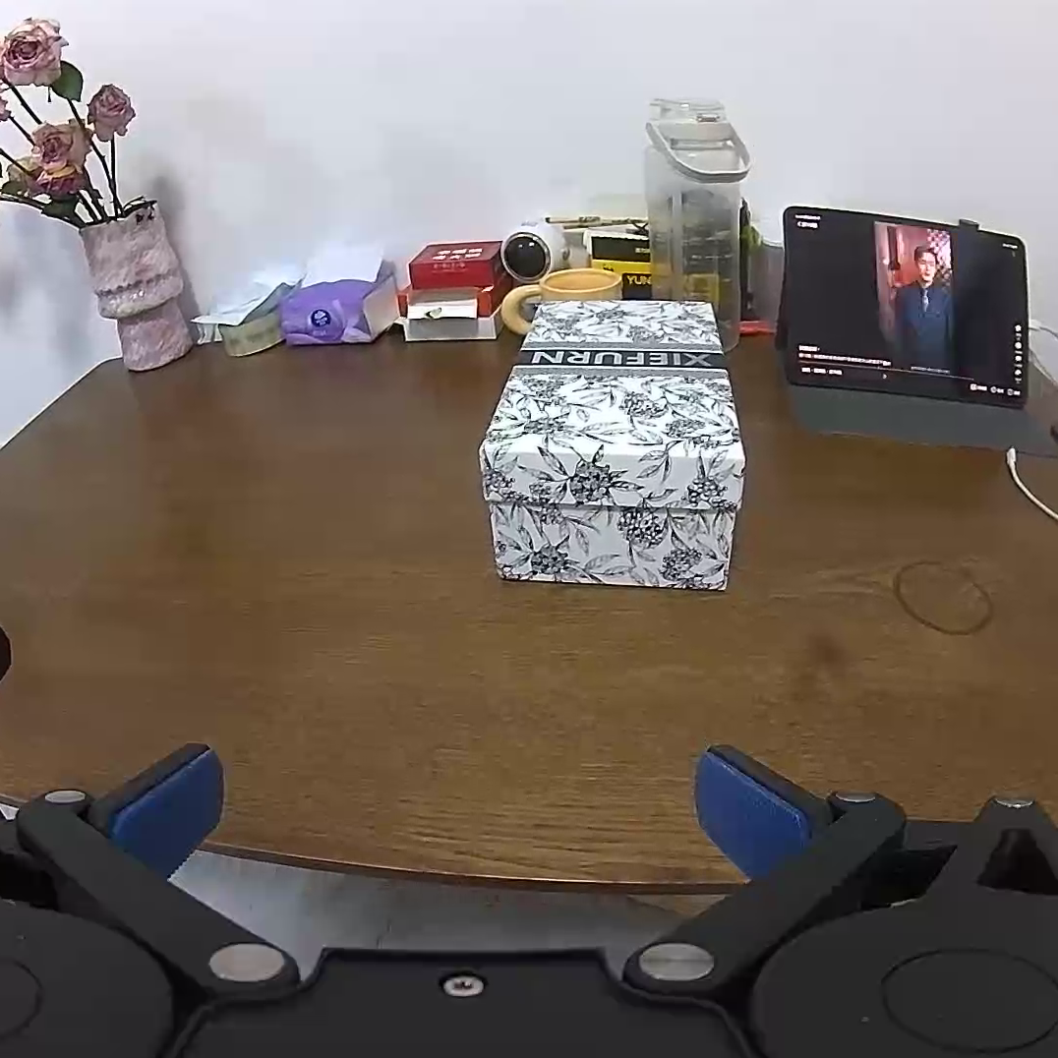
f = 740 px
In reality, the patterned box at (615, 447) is 6.1 inches wide.
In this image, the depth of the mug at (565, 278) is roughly 31.8 inches.
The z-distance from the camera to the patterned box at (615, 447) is 16.4 inches.
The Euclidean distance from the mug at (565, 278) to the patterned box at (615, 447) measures 18.9 inches.
